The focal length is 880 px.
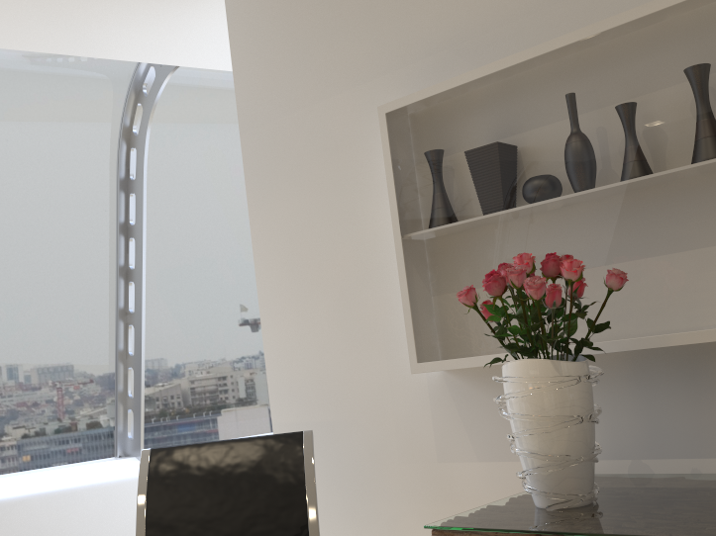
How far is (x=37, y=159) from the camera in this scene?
5.48 m

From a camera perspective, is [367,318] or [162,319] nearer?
[367,318]

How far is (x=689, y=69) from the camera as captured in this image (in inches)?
92.5

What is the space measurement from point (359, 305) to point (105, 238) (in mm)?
3033

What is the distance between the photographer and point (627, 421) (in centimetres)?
262

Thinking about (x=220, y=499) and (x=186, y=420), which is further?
(x=186, y=420)

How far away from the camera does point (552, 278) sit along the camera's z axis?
7.57ft

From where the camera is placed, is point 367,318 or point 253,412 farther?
point 253,412

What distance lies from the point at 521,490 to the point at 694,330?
0.84 m

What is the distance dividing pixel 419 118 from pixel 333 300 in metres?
0.84

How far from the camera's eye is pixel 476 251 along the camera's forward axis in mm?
2774

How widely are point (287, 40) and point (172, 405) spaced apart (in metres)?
3.45

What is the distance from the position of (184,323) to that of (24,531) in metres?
1.78

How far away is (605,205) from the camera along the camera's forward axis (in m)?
2.50

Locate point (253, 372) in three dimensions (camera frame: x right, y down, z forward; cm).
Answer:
(-80, 79, 660)

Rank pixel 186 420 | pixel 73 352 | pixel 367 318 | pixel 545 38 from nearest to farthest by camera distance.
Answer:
1. pixel 545 38
2. pixel 367 318
3. pixel 73 352
4. pixel 186 420

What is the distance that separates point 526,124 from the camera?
2664 mm

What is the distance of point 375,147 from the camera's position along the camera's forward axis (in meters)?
3.27

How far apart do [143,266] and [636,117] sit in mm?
3891

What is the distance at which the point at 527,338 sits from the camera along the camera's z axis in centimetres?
227

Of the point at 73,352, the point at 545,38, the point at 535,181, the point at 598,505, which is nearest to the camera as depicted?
the point at 598,505

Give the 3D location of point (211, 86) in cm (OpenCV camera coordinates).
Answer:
(-98, -121, 587)

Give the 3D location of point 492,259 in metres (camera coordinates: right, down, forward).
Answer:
(0.41, -0.03, 2.74)
